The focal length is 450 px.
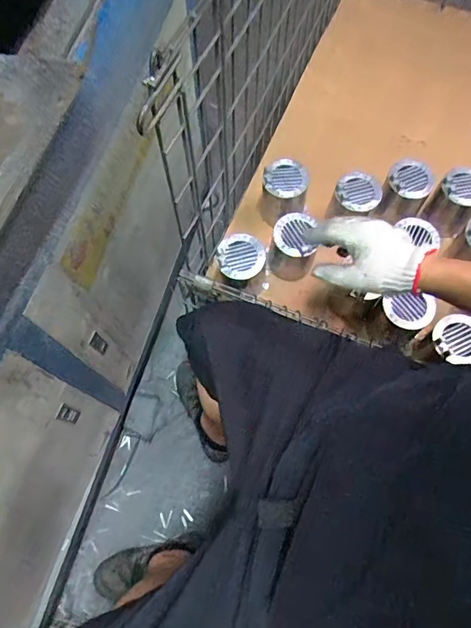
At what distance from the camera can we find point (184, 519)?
3.660 feet

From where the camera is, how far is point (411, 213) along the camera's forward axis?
0.857 metres

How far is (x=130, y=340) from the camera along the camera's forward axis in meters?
1.011

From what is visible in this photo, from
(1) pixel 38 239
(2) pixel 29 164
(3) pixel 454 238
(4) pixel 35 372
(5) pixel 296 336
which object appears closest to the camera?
(2) pixel 29 164

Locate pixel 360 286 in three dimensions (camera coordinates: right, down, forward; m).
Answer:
(0.165, -0.037, 0.598)

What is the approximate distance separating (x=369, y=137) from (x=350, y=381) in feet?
2.140

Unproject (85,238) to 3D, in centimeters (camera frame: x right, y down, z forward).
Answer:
(-22.3, -11.2, 67.2)

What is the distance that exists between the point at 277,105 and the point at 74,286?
610mm

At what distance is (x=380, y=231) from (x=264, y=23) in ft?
1.206

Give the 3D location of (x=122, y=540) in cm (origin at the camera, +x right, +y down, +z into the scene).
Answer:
(-27.4, 54.9, 109.6)

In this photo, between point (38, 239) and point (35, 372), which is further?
point (35, 372)

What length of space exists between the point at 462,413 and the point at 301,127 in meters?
0.845

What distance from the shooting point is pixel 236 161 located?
32.84 inches

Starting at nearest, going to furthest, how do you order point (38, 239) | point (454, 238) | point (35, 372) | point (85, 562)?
point (38, 239), point (35, 372), point (454, 238), point (85, 562)

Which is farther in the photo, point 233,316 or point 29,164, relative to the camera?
point 233,316

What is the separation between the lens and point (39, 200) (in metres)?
0.533

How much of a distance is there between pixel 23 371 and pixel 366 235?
49.0 cm

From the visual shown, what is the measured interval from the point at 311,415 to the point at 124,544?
0.789 metres

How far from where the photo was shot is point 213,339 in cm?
67.7

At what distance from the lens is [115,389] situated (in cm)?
98.9

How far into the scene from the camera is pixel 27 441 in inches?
26.82

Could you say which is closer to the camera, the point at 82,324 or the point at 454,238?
the point at 82,324

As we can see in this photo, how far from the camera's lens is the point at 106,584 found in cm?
101.2
